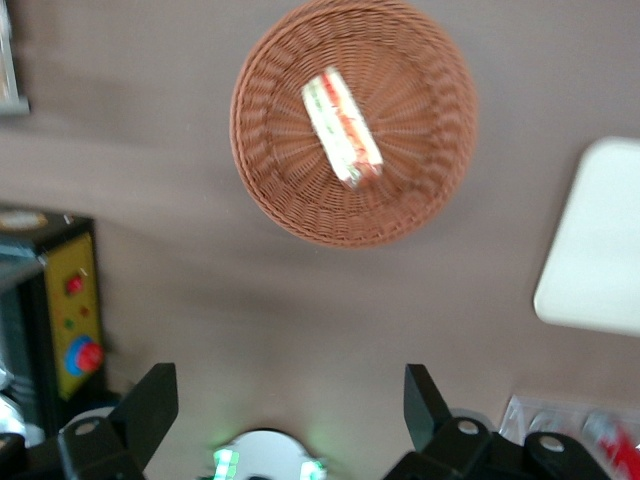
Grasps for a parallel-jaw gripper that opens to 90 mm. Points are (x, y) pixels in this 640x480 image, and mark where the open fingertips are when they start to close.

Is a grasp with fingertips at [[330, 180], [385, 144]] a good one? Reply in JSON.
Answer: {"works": true}

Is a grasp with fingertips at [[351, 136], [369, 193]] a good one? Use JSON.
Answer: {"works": false, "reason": "slips"}

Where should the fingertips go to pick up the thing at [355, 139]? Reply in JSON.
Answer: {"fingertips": [[326, 165], [377, 138]]}

